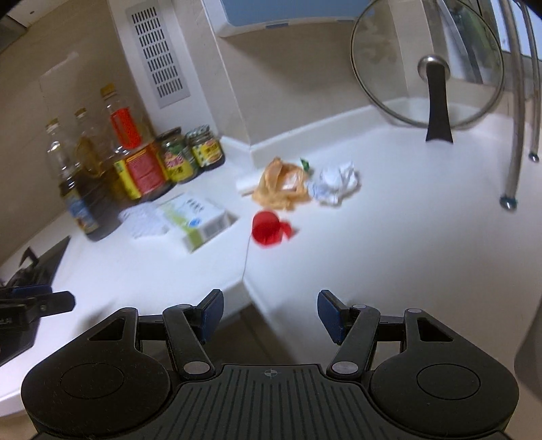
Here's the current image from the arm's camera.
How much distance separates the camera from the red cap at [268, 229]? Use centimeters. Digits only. 28.5
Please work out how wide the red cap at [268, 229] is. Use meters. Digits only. 0.041
